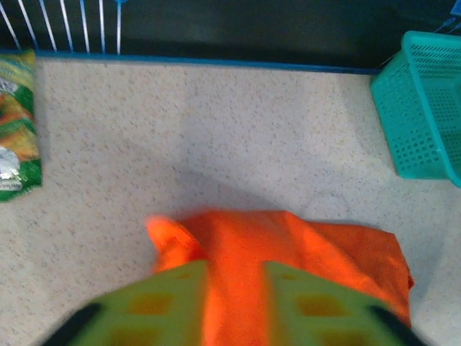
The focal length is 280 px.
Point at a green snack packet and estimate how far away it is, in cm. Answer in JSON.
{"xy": [19, 156], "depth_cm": 28.0}
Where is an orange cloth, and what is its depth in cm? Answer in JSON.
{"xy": [361, 257], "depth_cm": 40.5}
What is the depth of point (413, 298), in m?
0.457
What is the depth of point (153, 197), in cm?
33.8
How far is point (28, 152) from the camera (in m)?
0.285
